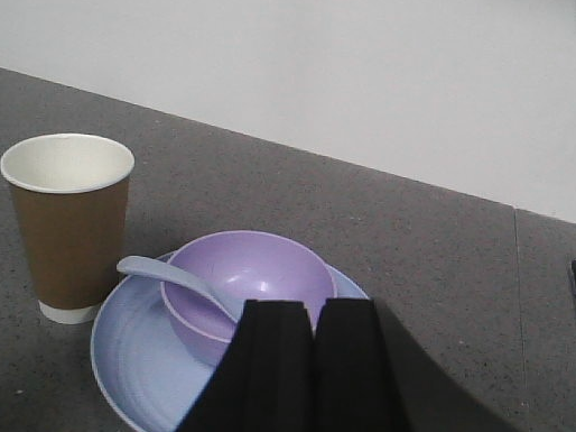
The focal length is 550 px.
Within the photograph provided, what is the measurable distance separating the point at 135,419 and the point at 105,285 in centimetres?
12.4

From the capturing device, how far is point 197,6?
73.9 centimetres

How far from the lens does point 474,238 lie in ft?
2.110

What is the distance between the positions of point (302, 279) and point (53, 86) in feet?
1.923

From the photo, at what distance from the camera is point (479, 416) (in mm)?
75

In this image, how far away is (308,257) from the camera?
0.471 m

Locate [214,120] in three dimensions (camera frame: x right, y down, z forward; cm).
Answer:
(-10.8, -14.0, 81.4)

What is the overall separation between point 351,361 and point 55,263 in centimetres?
37.5

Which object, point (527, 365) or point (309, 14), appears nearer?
point (527, 365)

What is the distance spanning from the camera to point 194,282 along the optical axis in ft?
1.387

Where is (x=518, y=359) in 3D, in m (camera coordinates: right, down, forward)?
(0.201, 0.125, 0.485)

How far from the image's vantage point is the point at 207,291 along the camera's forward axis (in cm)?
42.8

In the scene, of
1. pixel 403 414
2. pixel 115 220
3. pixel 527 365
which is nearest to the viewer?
pixel 403 414

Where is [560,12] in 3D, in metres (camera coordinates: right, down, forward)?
(0.306, -0.228, 0.604)

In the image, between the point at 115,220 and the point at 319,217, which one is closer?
the point at 115,220

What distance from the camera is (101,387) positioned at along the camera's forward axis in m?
0.368

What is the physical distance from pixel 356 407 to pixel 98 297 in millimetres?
407

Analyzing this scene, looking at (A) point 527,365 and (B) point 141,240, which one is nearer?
(A) point 527,365

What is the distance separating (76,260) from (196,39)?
43.9cm

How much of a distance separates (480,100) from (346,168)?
0.633 ft

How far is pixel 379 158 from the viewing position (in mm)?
758

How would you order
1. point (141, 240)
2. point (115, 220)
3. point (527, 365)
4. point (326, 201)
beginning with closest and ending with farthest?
point (115, 220)
point (527, 365)
point (141, 240)
point (326, 201)

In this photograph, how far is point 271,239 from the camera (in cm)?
48.4
